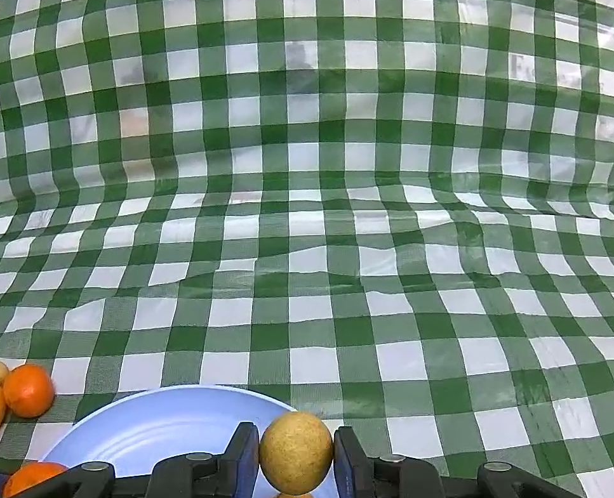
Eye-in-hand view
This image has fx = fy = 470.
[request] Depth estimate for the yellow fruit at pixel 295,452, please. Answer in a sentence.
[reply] The yellow fruit at pixel 295,452 has a depth from the camera of 0.120 m.
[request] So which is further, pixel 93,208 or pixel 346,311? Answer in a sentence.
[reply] Measured from the camera, the farther of pixel 93,208 and pixel 346,311 is pixel 93,208.
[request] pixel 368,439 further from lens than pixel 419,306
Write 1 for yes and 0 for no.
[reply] 0
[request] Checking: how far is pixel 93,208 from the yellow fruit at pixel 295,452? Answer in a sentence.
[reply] Between pixel 93,208 and the yellow fruit at pixel 295,452, the distance is 0.455 m.
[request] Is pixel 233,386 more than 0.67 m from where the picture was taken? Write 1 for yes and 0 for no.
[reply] 0
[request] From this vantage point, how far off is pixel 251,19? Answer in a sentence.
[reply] From the viewpoint of this photo, pixel 251,19 is 0.452 m away.
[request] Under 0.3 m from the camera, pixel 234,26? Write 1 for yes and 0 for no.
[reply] 0
